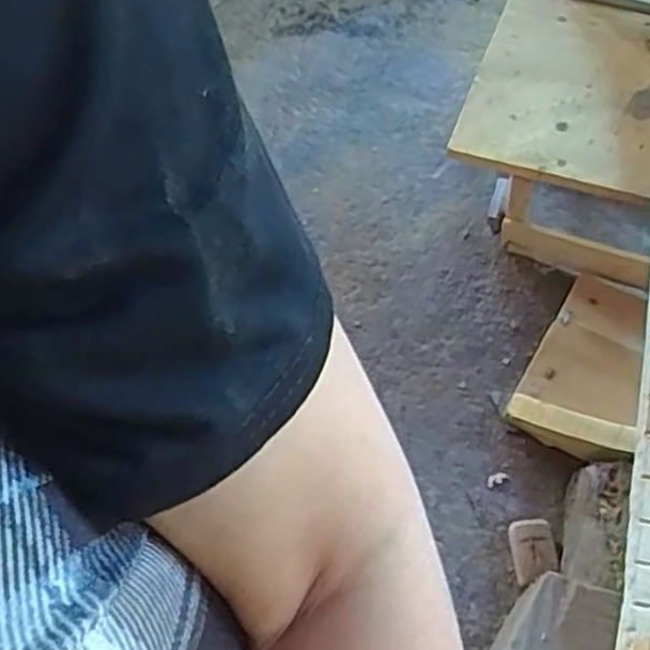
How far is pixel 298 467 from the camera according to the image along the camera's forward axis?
19.7 centimetres

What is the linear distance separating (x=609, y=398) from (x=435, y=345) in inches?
5.84

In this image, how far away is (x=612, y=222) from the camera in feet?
2.28

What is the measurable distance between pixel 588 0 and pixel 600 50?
0.06m

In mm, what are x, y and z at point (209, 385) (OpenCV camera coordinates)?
(-24, 12, 169)

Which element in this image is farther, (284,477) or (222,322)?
(284,477)

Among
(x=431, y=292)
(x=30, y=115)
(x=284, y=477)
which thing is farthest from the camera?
(x=431, y=292)

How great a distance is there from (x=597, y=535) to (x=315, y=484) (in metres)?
0.38

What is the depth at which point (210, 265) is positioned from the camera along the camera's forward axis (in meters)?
0.16

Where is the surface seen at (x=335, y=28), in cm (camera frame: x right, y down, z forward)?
(1.1, -33.0, 85.1)

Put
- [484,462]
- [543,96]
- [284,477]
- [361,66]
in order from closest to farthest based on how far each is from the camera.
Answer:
[284,477] → [543,96] → [484,462] → [361,66]

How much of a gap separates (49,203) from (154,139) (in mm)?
23

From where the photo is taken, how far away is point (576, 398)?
0.59 metres

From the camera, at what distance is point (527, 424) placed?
0.59 metres

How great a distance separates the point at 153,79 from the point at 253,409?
0.07 m

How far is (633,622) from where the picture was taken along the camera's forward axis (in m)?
0.37

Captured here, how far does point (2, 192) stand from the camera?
0.14 metres

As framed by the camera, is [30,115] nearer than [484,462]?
Yes

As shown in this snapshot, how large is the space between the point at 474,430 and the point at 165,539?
0.45 m

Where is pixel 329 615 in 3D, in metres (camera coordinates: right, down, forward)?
(0.002, 0.078, 0.218)

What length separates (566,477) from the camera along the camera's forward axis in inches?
23.30

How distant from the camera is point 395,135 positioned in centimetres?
77.2

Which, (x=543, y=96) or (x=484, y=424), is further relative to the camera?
(x=484, y=424)
